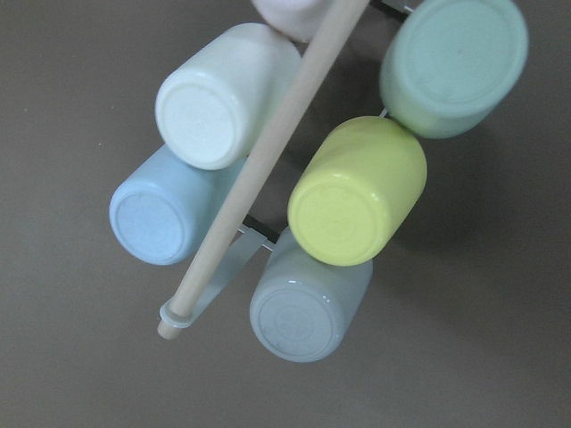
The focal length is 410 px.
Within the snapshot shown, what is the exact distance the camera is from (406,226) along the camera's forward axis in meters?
0.37

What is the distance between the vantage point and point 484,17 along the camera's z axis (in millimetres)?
182

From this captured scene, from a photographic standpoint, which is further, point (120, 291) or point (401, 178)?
point (120, 291)

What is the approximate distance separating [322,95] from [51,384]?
0.48m

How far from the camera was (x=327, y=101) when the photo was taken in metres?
0.36

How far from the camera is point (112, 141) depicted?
1.367ft

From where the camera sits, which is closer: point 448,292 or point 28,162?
point 448,292

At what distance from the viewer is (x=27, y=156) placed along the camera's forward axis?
0.45 m

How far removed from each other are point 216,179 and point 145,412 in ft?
1.22

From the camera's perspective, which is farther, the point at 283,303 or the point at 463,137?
the point at 463,137

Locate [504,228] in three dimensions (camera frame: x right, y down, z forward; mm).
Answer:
(184, 10, 349)

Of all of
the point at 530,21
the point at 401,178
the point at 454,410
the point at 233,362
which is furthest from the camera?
the point at 233,362

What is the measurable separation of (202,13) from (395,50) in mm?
235

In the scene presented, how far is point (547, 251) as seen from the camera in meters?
0.34

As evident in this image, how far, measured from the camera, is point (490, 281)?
0.36 m

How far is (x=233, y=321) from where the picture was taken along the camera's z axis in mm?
434

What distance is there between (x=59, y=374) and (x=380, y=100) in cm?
49.2

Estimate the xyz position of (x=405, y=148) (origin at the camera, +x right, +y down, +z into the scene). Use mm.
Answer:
(71, -40, 246)

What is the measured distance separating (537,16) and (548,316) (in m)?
0.24

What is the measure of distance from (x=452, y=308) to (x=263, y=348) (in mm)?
191

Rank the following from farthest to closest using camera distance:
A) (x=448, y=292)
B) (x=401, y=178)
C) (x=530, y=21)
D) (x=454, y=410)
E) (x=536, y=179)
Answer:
(x=454, y=410)
(x=448, y=292)
(x=536, y=179)
(x=530, y=21)
(x=401, y=178)

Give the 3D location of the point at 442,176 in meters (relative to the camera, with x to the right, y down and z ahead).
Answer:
(0.133, -0.033, 0.351)

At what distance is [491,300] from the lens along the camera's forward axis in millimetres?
366
